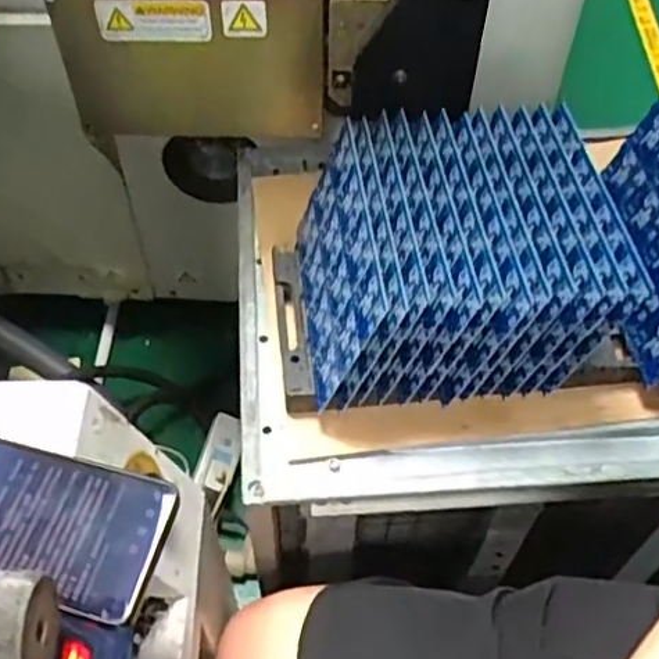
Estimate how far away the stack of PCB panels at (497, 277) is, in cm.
59.9
